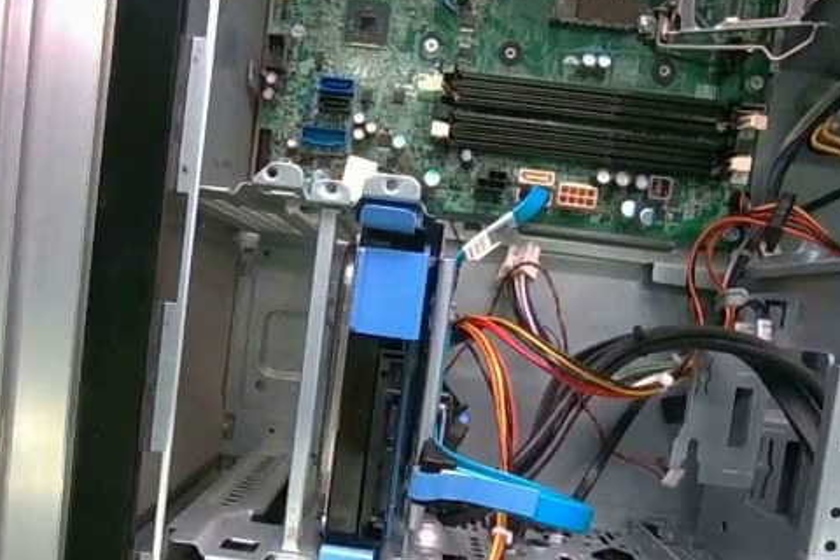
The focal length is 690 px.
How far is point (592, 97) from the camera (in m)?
0.336
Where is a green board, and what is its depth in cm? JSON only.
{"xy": [315, 2], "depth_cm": 34.6}
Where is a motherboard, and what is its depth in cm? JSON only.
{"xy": [480, 58], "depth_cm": 34.4}
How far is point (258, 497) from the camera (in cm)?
27.8
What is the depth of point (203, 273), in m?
0.298
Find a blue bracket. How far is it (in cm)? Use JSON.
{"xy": [503, 492], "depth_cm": 19.0}
